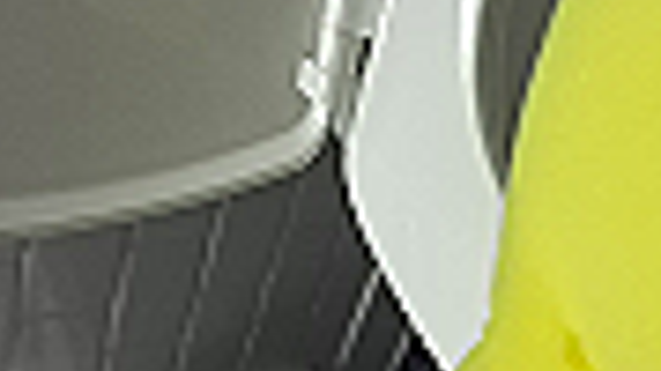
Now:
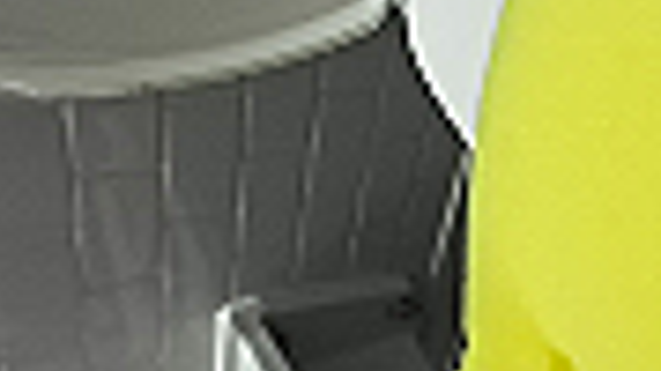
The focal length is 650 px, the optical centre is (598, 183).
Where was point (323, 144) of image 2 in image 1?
[227, 231]
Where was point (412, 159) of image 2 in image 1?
[329, 246]
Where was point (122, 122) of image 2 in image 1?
out of view
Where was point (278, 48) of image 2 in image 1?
[185, 184]
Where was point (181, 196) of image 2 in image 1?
[47, 288]
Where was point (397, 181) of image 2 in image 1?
[309, 269]
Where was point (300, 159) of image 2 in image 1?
[199, 246]
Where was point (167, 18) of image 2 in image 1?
[42, 148]
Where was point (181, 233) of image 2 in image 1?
[42, 330]
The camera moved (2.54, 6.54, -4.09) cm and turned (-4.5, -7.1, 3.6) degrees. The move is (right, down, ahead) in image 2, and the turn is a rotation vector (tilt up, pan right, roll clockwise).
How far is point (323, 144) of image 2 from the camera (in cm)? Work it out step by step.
In image 1: (227, 231)
Lens distortion: small
Corrected for the turn = (227, 231) rotated by (4.5, 7.1, -3.6) degrees = (330, 198)
Disparity in y = 198 - 144 = 54 px
Pixels from centre = 198 - 183 = 15 px
Depth = (focal length * move down - pixels from centre * move ahead) / disparity = (650 * 6.54 - 15 * (-4.09)) / 54 = (4251 - (-61.35)) / 54 = 4312.35 / 54 = 79.9 cm
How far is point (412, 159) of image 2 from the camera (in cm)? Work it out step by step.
In image 1: (329, 246)
Lens distortion: small
Corrected for the turn = (329, 246) rotated by (4.5, 7.1, -3.6) degrees = (423, 207)
Disparity in y = 207 - 159 = 48 px
Pixels from centre = 207 - 183 = 24 px
Depth = (focal length * move down - pixels from centre * move ahead) / disparity = (650 * 6.54 - 24 * (-4.09)) / 48 = (4251 - (-98.16)) / 48 = 4349.16 / 48 = 90.6 cm
